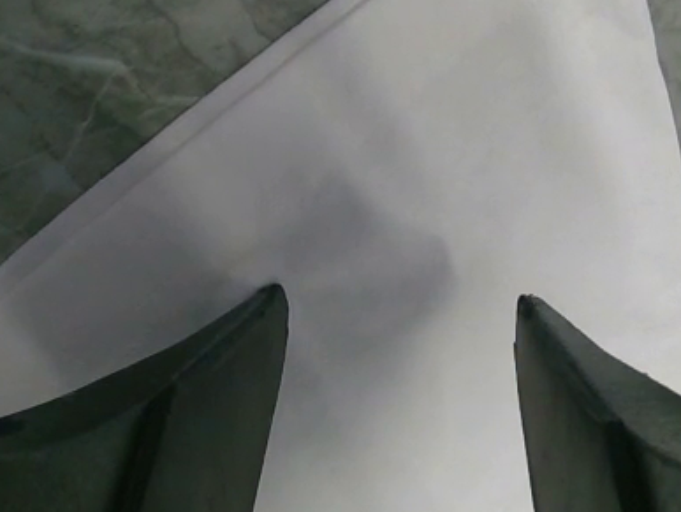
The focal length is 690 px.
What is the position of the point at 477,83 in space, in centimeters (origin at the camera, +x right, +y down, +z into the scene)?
(3.3, -4.1, 16.0)

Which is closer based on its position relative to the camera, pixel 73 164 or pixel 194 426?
pixel 194 426

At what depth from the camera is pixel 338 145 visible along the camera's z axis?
148 mm

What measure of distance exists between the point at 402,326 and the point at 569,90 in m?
0.076

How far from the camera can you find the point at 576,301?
0.210 meters

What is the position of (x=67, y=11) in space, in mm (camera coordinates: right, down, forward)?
(-43, -39, 114)

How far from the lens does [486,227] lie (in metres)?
0.180

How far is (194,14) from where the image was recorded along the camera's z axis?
0.123 meters

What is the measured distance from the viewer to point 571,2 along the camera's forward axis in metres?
0.164

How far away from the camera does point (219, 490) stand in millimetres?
111

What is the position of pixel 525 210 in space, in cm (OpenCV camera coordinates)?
(5.1, -1.3, 18.5)

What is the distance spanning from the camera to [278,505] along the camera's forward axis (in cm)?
17.9

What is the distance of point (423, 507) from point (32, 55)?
161 mm

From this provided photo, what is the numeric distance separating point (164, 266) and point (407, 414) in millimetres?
84

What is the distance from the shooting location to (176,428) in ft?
0.303

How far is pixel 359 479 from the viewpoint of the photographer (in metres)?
0.190

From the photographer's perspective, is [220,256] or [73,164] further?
[220,256]

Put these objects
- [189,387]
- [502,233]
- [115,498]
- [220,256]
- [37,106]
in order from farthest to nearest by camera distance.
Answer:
1. [502,233]
2. [220,256]
3. [37,106]
4. [189,387]
5. [115,498]

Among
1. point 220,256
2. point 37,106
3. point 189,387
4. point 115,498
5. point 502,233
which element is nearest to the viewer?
point 115,498

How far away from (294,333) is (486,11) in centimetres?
8.6

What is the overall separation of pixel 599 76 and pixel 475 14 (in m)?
0.049

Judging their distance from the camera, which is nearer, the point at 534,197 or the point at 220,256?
the point at 220,256

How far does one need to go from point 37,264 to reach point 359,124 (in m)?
0.068
